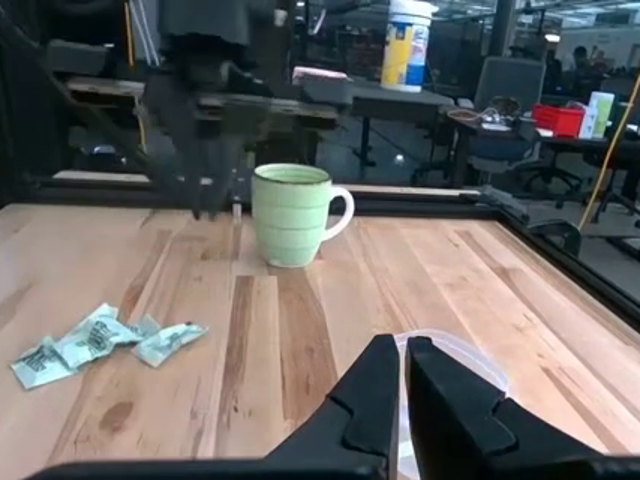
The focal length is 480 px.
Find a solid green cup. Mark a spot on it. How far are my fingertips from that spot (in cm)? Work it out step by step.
Where the fingertips would meet: at (408, 354), depth: about 10.9 cm
Solid green cup: at (294, 189), depth: about 50.9 cm
Forward = object depth - fingertip depth = 50.9 - 10.9 = 40.0 cm
Right of the fingertips: about -8.2 cm
Down from the fingertips: about -10.6 cm
Straight-line distance = sqrt(forward^2 + right^2 + down^2) = sqrt(40.0^2 + (-8.2)^2 + (-10.6)^2) = 42.2 cm
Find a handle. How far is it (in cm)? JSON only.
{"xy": [340, 192], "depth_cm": 57.2}
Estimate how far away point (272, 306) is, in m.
0.477
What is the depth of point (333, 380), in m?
0.380
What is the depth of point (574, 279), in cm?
61.2
